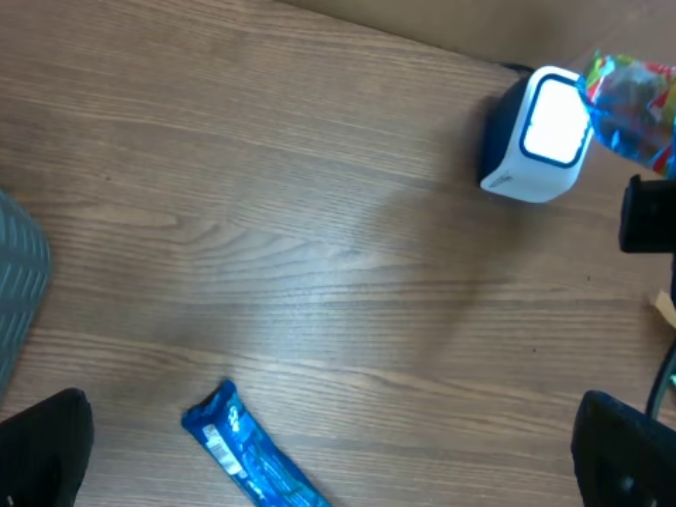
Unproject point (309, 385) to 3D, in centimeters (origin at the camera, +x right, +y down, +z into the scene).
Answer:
(-2.9, 13.1, 45.6)

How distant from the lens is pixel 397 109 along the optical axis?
51.1cm

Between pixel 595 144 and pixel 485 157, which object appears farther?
pixel 595 144

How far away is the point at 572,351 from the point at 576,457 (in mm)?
503

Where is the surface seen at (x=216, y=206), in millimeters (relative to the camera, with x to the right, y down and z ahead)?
(-121, -47, 452)

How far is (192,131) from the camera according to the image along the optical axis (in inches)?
17.87

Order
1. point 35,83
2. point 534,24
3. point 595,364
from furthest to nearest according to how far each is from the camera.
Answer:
point 595,364 > point 534,24 > point 35,83

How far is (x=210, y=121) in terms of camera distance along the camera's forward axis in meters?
0.459

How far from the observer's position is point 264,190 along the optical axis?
1.526ft

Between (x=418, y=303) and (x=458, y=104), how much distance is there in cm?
23.4

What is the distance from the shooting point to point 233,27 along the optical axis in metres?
0.476

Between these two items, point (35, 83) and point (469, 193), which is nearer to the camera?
point (35, 83)

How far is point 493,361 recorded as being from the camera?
1.665ft

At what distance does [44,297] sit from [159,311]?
101 millimetres

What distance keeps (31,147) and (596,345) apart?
63.9 centimetres

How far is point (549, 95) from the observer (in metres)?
0.460

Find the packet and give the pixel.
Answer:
[634, 102]

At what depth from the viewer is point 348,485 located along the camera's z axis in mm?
455
